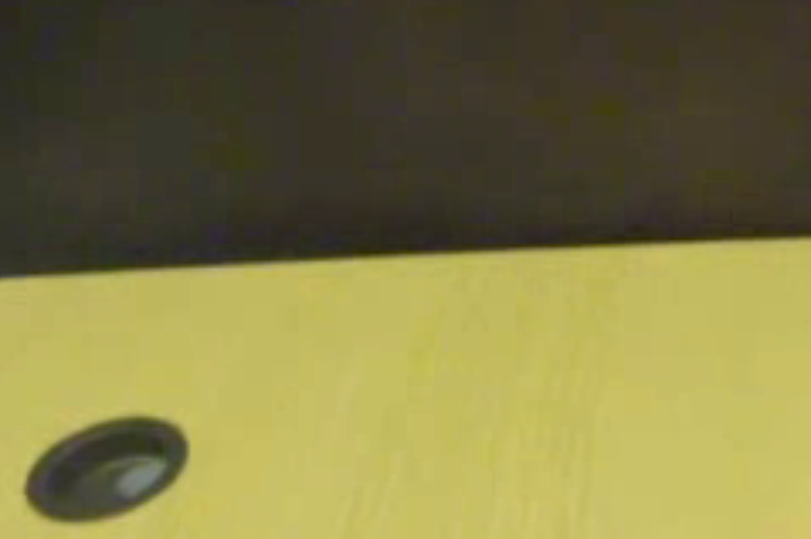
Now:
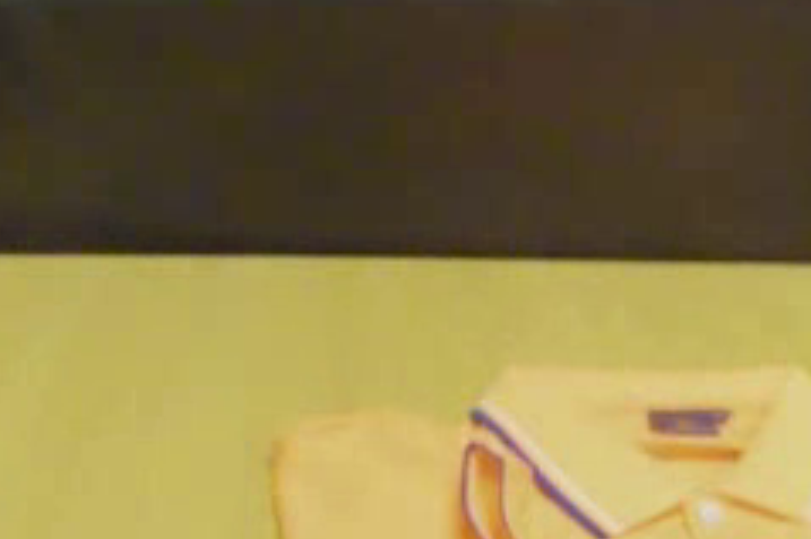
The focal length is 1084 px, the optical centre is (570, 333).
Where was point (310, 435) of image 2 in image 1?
out of view
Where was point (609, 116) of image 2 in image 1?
out of view
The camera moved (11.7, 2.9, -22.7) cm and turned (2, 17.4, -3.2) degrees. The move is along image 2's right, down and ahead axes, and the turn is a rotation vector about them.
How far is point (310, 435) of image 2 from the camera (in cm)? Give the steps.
In image 1: out of view, so can't triangulate
Depth ≈ 45.7 cm
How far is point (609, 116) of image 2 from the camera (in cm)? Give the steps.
In image 1: out of view, so can't triangulate
Depth ≈ 62.1 cm
